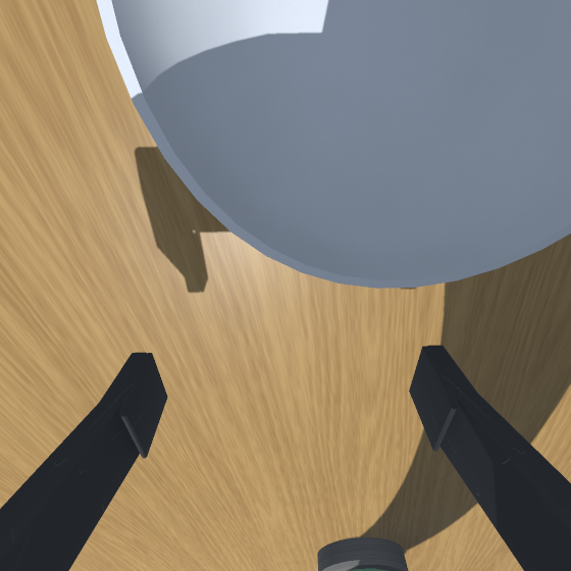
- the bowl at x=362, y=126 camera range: 0.11 metres
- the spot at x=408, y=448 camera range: 0.22 metres
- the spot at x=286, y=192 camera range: 0.10 metres
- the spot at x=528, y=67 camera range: 0.10 metres
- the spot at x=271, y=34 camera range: 0.09 metres
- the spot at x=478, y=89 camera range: 0.10 metres
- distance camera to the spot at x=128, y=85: 0.07 metres
